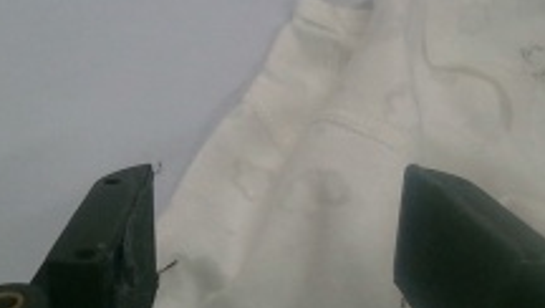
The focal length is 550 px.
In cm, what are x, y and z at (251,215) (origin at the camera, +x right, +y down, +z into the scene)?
(-0.7, 1.8, 16.0)

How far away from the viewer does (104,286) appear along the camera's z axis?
71 millimetres

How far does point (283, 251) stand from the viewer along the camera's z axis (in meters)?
0.153

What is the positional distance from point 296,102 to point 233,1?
4.5 cm

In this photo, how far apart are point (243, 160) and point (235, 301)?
46 millimetres

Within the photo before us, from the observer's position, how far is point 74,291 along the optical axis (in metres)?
0.070

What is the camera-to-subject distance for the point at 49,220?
136 millimetres

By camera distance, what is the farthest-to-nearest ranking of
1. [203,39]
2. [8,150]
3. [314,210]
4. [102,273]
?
[203,39] → [314,210] → [8,150] → [102,273]

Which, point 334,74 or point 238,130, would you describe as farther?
point 334,74

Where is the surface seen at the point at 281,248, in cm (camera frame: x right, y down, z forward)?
(0.2, 2.7, 15.3)

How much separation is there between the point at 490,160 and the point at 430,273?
11.6cm

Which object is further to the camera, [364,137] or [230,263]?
[364,137]

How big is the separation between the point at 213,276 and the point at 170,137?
44 mm

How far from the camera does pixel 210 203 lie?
15.7 centimetres

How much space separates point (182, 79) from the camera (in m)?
0.175

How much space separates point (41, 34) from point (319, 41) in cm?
9.7

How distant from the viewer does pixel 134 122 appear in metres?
0.161

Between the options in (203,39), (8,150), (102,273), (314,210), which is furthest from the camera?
(203,39)

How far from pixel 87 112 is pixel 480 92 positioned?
0.146 metres

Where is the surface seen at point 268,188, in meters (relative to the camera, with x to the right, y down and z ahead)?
(-0.002, 0.011, 0.167)

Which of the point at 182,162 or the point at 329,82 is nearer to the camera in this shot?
the point at 182,162

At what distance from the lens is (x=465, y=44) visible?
0.764ft

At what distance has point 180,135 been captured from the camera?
0.165 m
